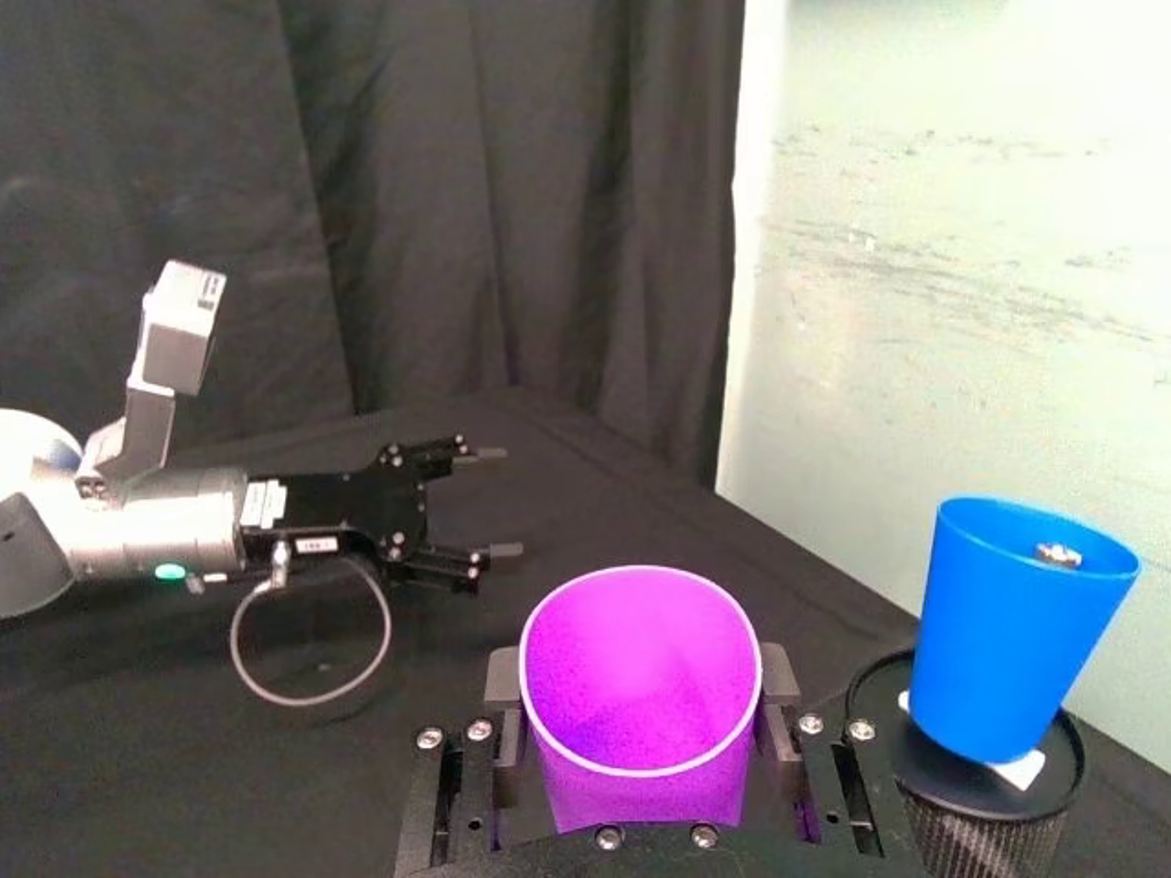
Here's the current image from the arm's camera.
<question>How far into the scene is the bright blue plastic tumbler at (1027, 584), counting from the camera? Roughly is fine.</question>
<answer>23 centimeters</answer>
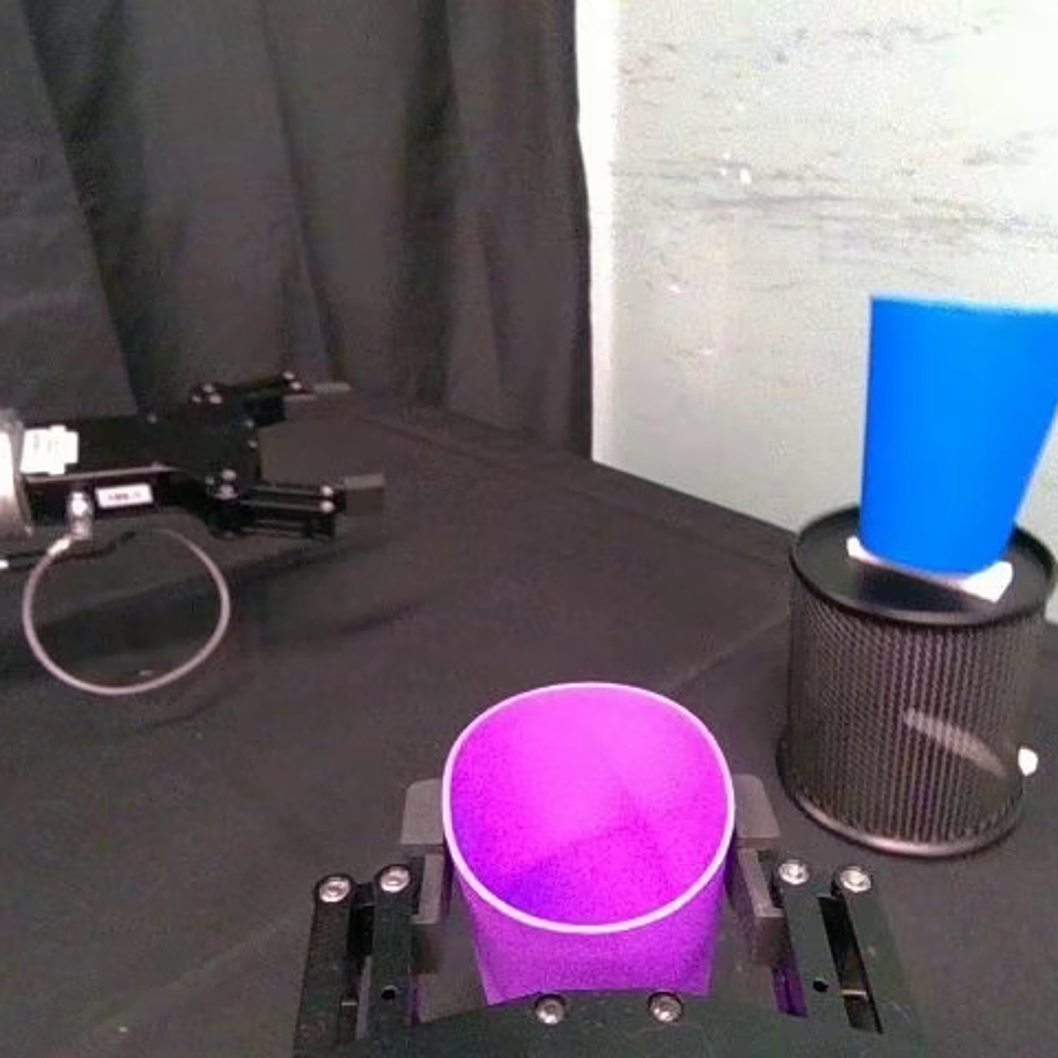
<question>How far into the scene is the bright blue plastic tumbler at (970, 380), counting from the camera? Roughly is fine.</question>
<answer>25 centimeters</answer>
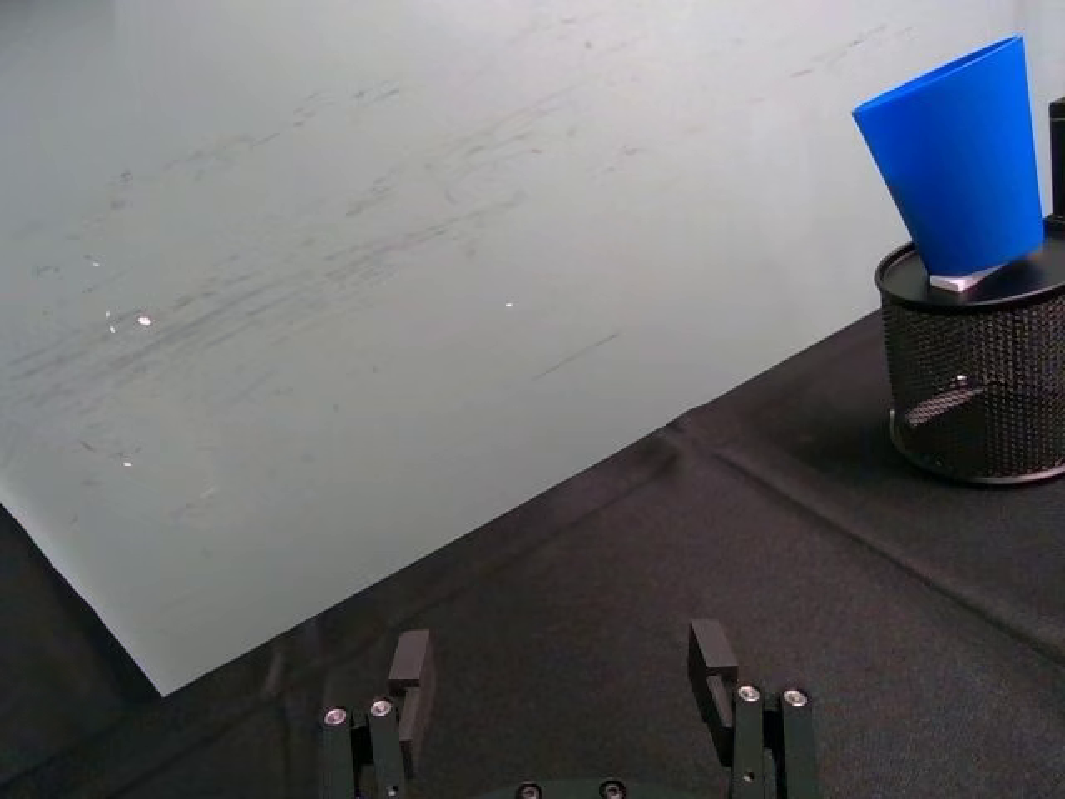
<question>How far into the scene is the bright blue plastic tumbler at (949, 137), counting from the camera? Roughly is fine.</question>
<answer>25 centimeters</answer>
